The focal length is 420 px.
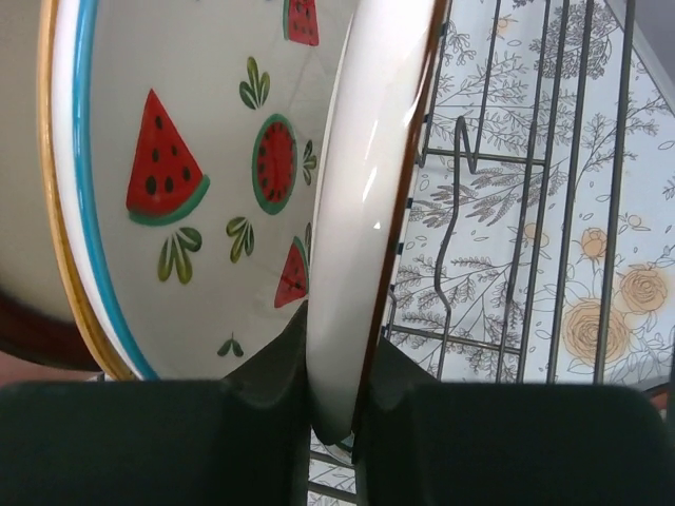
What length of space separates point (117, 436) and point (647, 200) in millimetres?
318

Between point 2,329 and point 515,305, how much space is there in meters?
0.252

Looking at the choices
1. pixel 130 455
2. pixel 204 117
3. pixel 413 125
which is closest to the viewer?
pixel 130 455

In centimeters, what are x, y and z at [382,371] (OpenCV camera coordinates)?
(0.9, 2.3, 8.5)

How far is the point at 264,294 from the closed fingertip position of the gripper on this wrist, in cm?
4.7

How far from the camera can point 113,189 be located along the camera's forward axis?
0.318ft

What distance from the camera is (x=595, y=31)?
0.932 ft

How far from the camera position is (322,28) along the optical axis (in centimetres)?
20.0

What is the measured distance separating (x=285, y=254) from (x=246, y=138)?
0.064 metres

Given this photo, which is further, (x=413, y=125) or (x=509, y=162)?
(x=509, y=162)

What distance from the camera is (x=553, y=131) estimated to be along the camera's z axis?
27.1 cm

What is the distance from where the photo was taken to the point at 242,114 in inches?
5.85

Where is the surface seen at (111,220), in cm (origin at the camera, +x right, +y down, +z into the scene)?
(-5.3, -0.9, 9.7)

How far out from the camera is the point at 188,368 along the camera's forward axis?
0.133m

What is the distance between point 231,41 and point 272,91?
0.032 metres

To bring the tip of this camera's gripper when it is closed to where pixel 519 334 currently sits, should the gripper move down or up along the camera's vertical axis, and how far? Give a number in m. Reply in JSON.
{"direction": "down", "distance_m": 0.028}

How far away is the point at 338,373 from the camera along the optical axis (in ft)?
0.270

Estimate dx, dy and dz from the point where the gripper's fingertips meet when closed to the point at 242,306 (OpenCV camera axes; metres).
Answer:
(-0.037, 0.000, 0.017)

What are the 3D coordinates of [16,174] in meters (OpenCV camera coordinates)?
(-0.099, -0.026, 0.126)

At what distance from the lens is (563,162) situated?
0.886ft

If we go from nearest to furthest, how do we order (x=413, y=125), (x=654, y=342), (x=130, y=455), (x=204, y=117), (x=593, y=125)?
1. (x=130, y=455)
2. (x=413, y=125)
3. (x=204, y=117)
4. (x=654, y=342)
5. (x=593, y=125)

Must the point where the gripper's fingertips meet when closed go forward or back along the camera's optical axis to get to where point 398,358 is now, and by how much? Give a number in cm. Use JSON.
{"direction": "back", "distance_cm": 5.7}

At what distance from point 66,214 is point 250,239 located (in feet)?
0.285

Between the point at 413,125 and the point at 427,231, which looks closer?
the point at 413,125

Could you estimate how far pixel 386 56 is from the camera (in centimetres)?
6.3

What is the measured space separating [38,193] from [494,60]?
28.2 cm
